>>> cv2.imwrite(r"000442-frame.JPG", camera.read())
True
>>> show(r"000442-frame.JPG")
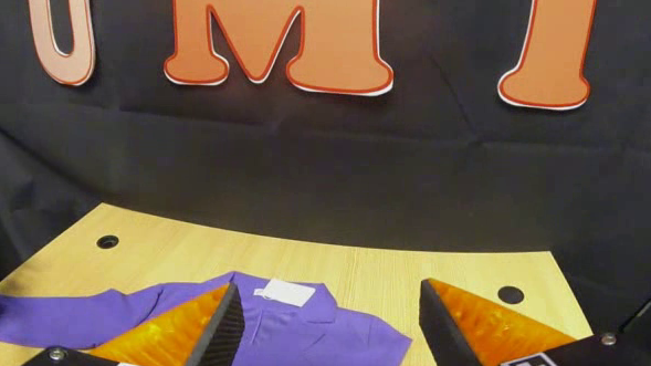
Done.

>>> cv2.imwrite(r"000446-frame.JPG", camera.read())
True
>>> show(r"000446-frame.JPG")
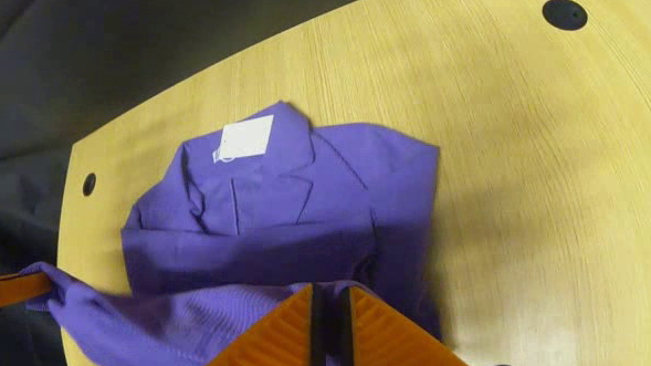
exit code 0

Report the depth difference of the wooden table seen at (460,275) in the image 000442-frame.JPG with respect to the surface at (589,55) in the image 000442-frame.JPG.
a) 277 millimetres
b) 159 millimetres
a
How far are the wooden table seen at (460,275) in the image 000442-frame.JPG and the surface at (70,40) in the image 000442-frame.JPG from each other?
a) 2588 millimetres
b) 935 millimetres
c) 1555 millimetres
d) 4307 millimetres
b
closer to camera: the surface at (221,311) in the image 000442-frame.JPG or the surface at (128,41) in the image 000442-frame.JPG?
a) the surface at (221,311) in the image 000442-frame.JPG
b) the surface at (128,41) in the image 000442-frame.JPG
a
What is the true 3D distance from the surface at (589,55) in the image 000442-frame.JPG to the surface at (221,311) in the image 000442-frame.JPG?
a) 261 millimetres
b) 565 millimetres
b
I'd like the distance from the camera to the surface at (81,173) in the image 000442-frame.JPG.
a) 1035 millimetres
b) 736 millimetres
b
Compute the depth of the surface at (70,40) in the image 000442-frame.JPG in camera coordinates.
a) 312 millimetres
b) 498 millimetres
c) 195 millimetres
b
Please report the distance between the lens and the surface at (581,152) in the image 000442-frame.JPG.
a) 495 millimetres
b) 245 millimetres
a
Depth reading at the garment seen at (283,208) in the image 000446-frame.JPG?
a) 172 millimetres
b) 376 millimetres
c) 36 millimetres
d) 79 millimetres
b
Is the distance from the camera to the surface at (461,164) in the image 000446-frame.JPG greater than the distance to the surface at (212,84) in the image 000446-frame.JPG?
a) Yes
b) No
b
